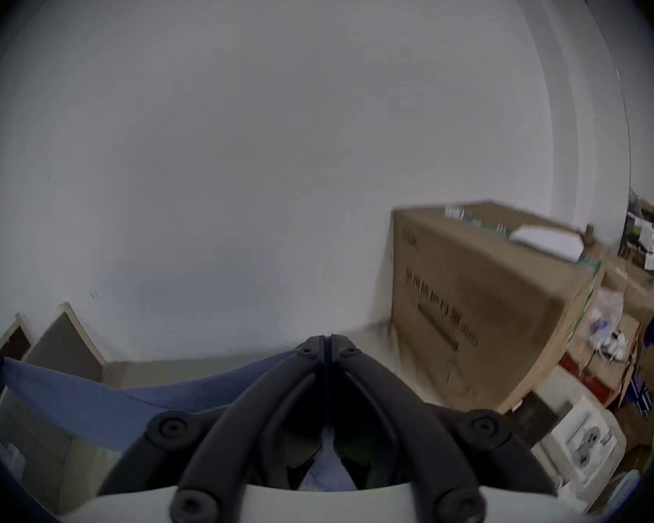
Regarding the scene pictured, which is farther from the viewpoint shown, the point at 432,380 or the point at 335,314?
the point at 335,314

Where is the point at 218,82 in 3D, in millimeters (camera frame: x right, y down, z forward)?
(-300, -487, 423)

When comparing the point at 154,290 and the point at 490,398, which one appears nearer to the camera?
the point at 490,398

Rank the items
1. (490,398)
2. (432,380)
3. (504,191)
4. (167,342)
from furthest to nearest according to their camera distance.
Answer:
(504,191) → (167,342) → (432,380) → (490,398)

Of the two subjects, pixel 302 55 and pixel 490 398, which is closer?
pixel 490 398

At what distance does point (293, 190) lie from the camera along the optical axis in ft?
2.03

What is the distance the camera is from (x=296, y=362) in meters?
0.09

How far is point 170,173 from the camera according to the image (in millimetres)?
502

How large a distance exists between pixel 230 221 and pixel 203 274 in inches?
8.35

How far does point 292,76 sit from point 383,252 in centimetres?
65.9

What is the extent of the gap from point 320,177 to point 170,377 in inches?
36.30

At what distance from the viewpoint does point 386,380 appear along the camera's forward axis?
0.232 ft

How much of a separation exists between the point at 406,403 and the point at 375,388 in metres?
0.01

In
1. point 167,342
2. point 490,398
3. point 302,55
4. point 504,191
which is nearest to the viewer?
point 490,398

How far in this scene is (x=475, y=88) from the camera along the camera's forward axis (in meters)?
0.55

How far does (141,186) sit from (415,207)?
917mm

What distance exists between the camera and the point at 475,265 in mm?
403

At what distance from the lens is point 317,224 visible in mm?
686

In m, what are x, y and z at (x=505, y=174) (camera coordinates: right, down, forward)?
(0.861, -0.403, 0.770)

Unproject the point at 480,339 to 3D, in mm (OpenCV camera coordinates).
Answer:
(349, 183, 406)

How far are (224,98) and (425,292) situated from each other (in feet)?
2.68

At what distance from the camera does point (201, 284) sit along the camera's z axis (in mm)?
675

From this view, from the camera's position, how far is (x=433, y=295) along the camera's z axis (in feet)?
1.92
